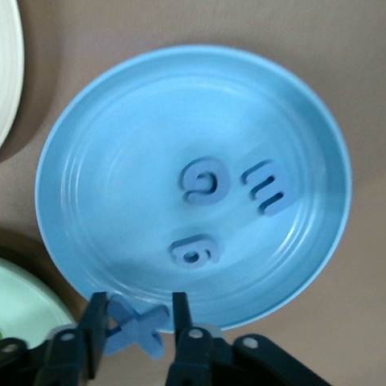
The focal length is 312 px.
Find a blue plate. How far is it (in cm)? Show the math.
Location: (102, 161)
Edge pixels: (43, 148), (347, 215)
Apparent span = sqrt((347 - 43)^2 + (215 - 148)^2) = 311 px
Actual span ≈ 19.1 cm
Depth = focal length * actual span / apparent span = 312 * 19.1 / 311 = 19.2 cm
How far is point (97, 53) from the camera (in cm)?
18.6
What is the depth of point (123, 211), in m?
0.218
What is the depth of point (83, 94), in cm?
17.3
